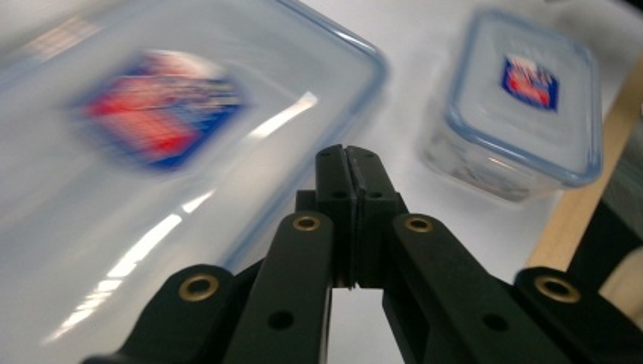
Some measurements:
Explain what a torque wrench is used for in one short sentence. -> A torque wrench is used to tighten bolts or nuts to a specific torque.
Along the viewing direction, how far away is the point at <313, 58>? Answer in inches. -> 10.0 in
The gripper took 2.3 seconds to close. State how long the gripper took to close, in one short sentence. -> The gripper took 2.3 seconds to close.
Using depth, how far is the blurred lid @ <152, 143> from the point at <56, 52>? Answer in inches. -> 3.9 in
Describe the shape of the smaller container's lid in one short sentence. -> It is a rectangle with rounded corners.
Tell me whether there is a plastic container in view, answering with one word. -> Yes
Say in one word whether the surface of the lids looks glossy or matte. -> Glossy
